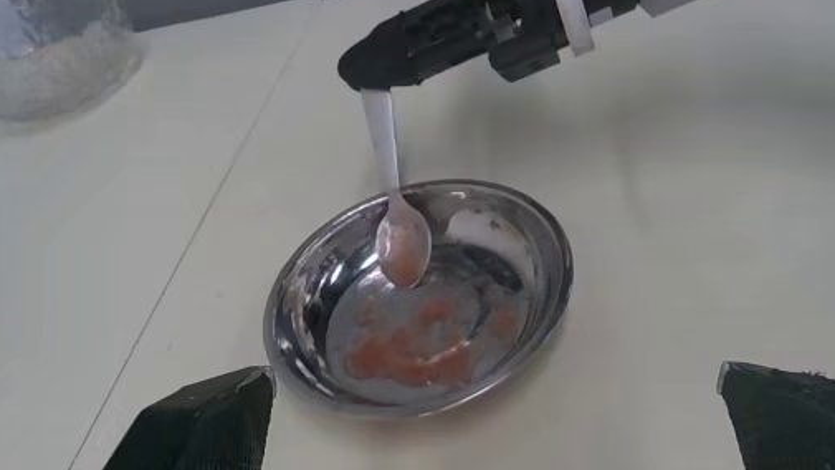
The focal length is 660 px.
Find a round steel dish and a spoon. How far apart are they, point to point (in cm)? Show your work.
Round steel dish: at (357, 345), depth ≈ 30.2 cm
Spoon: at (402, 237), depth ≈ 32.4 cm
Gap across the image ≈ 5.6 cm
Depth gap = 32.4 - 30.2 = 2.2 cm
Distance = sqrt(gap across the image^2 + depth gap^2) = sqrt(5.6^2 + 2.2^2) = 6.0 cm
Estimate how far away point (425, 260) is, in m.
0.322
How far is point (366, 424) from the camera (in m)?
0.282
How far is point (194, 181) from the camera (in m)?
0.457
